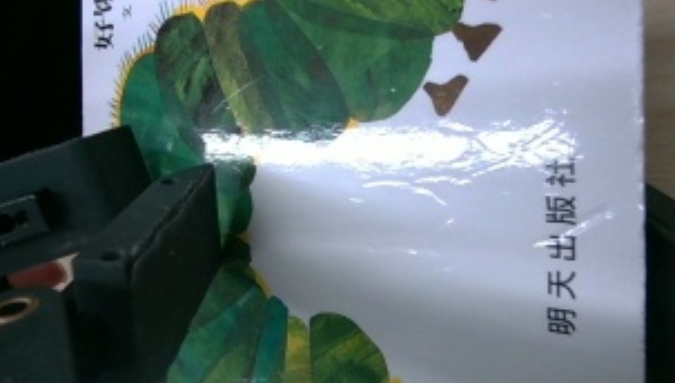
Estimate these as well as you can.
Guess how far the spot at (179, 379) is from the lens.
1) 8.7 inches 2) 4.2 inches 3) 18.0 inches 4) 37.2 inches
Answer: 2)
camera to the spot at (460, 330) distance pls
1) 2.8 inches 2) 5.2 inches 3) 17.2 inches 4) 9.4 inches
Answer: 1)
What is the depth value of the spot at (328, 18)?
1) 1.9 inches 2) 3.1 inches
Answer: 2)
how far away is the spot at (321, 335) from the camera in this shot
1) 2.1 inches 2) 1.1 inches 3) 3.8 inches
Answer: 3)
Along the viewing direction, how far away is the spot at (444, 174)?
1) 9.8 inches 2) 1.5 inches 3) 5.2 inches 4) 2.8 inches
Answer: 4)
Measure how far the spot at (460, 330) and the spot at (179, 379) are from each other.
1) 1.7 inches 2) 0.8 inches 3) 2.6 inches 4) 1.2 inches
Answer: 3)
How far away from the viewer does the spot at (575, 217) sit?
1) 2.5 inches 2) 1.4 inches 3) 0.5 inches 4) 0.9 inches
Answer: 1)
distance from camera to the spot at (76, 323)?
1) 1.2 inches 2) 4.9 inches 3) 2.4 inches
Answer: 3)
